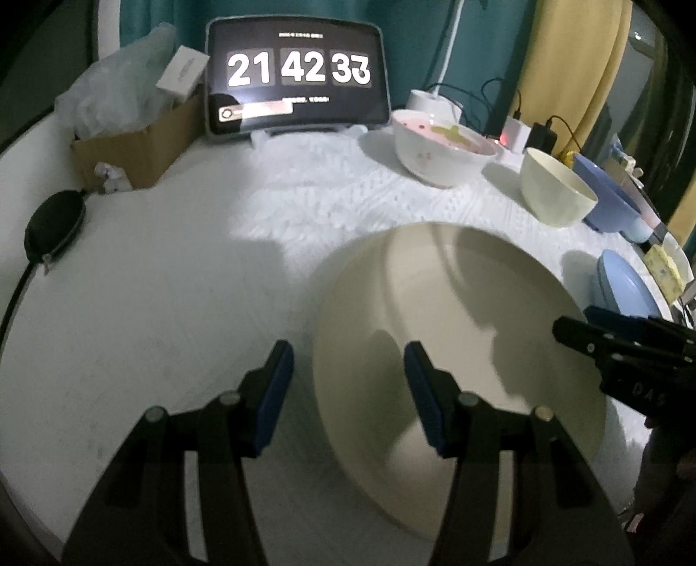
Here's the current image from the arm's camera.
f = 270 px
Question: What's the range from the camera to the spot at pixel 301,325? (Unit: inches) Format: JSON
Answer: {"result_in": 5.5}

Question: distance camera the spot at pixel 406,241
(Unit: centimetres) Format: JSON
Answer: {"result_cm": 16.5}

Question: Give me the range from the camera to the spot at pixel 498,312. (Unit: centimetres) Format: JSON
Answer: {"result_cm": 15.7}

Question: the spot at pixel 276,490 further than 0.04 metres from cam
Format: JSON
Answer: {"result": true}

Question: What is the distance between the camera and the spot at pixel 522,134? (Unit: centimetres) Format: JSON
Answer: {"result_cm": 31.8}

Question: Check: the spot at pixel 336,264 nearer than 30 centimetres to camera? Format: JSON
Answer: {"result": true}

